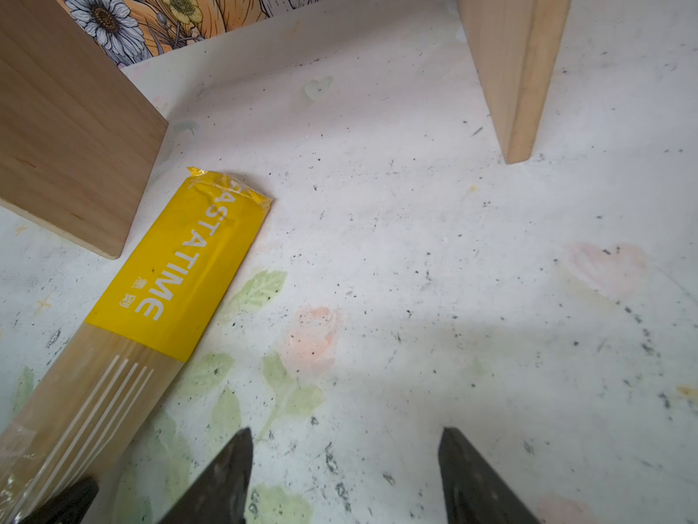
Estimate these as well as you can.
(1) The spot at pixel 241,98 — depth? Report lengths in inches.
Solution: 14.5
(2) Does the spot at pixel 646,69 or the spot at pixel 573,416 sit farther from the camera?
Solution: spot at pixel 646,69
(3) Less than 5 inches between the lens and the spot at pixel 481,122? Answer yes or no.
Solution: No.
(4) i need the depth for the spot at pixel 377,249
Report lengths in inches.
Solution: 8.3
(5) Work out which of the spot at pixel 364,500 and the spot at pixel 577,177 is closer to the camera.
Solution: spot at pixel 364,500
(6) Distance, the spot at pixel 573,416 to the spot at pixel 481,122? Report lengths in inches.
Solution: 7.6
(7) Estimate how far the spot at pixel 364,500 lies from the spot at pixel 646,69 in the physical scene. Report lengths in inches.
Solution: 12.2
